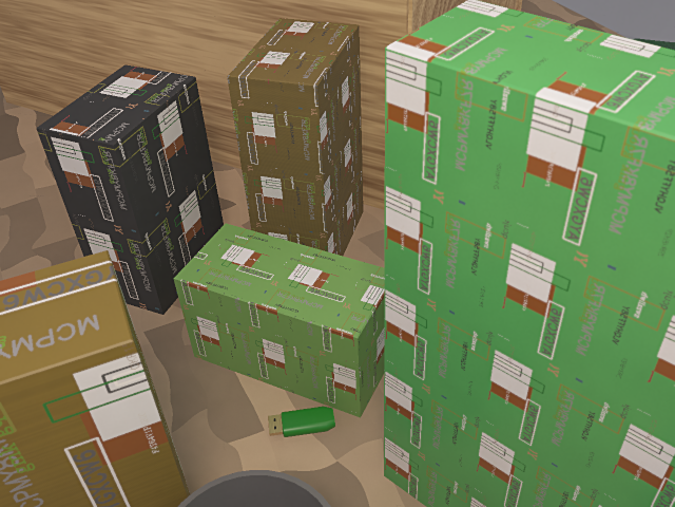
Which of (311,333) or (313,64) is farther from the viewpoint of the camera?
(313,64)

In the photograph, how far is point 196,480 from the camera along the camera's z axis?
43.4 cm

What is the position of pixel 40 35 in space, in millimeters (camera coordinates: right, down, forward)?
(-308, -226, 721)

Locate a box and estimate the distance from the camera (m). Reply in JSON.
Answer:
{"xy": [302, 132], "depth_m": 0.476}

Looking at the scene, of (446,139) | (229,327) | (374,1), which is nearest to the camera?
(446,139)

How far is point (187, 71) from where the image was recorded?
25.61 inches

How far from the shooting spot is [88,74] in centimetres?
72.2

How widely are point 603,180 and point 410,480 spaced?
251 millimetres

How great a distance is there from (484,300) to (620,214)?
3.03 inches

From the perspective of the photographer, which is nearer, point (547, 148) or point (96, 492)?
point (547, 148)

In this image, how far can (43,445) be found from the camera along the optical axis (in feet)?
0.947

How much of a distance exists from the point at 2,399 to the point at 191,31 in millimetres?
434

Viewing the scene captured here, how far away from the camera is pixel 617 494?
29.1 centimetres

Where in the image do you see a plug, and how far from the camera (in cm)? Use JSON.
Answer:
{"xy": [302, 421], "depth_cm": 45.3}

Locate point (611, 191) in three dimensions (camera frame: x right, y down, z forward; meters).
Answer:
(0.085, -0.019, 0.217)

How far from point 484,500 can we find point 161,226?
296mm

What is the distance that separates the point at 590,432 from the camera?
282mm

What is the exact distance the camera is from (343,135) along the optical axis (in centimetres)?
52.7

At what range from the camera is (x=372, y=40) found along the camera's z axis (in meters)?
0.535
